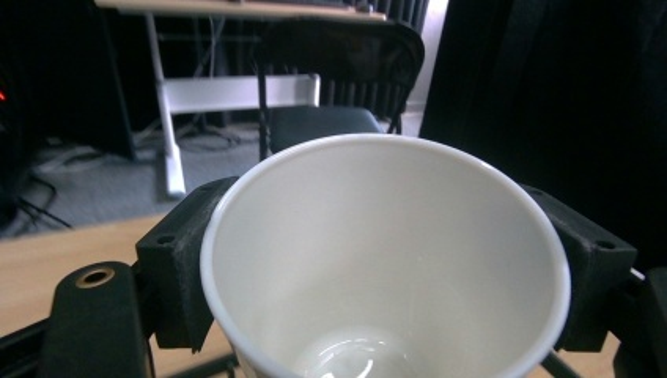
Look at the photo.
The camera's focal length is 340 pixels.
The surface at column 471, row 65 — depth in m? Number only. 1.23
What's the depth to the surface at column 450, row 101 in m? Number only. 1.30
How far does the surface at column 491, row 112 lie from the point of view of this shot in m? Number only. 1.29
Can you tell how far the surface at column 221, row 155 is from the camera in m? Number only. 1.80
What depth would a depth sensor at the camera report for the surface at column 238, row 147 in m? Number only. 1.90
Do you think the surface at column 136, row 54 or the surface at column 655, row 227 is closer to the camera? surface at column 655, row 227
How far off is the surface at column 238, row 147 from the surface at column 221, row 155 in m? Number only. 0.13
